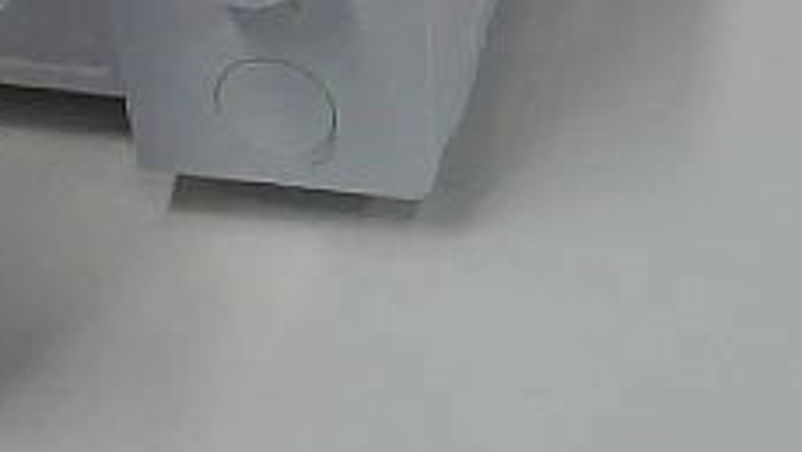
Q: Give your best guess for how wide the round button at (271, 99) is. In centimeters, please. A rough figure will do.
A: roughly 3 centimeters
